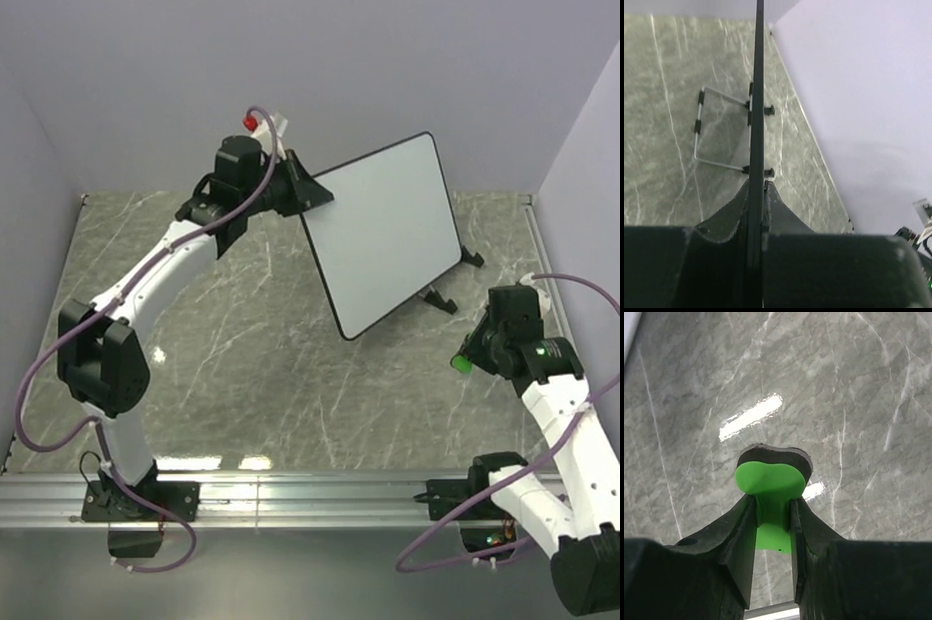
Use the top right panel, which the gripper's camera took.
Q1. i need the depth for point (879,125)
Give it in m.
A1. Around 0.650 m.

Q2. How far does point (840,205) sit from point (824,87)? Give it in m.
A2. Looks like 0.342 m.

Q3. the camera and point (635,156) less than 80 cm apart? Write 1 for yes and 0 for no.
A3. 1

